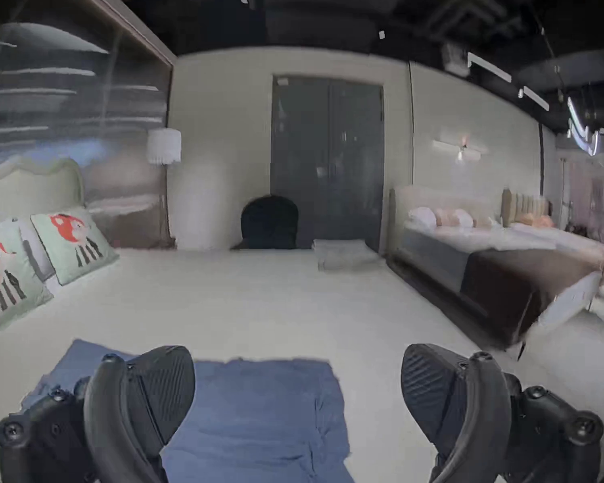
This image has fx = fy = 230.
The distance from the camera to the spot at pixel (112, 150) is 4.8 ft.
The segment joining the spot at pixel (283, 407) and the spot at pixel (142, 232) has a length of 8.0 ft.
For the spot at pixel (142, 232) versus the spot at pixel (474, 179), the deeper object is the spot at pixel (474, 179).
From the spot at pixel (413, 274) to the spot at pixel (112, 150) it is 10.4 ft.
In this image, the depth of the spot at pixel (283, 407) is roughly 1.0 ft.
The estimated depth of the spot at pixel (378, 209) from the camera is 9.4 ft.
